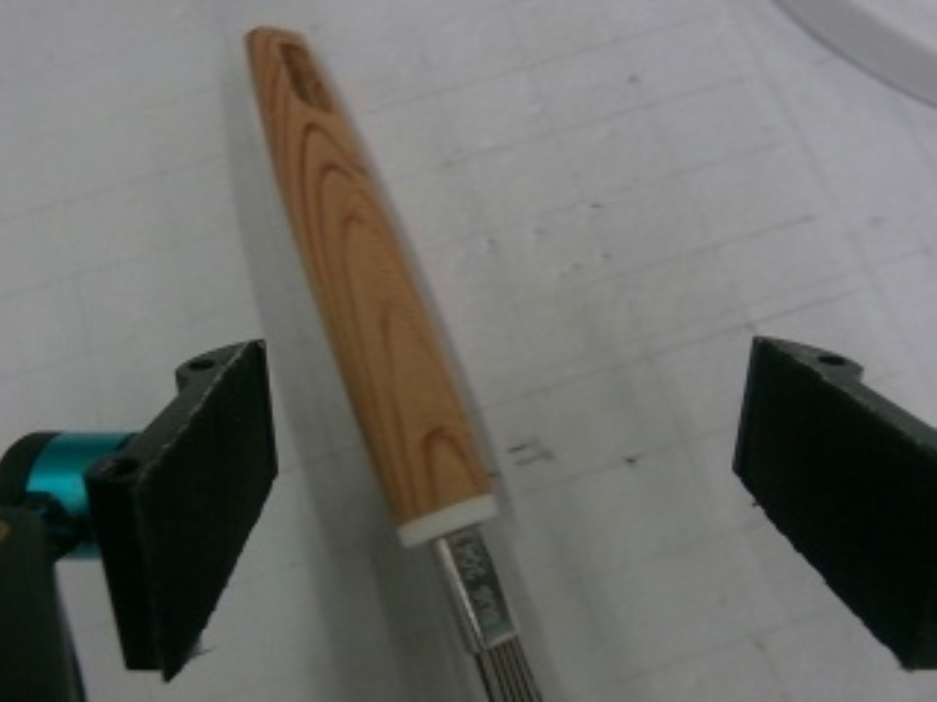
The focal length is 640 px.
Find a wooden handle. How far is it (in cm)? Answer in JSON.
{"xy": [376, 320], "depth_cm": 12.0}
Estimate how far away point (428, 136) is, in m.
0.153
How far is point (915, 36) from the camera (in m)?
0.143
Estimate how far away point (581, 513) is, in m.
0.129
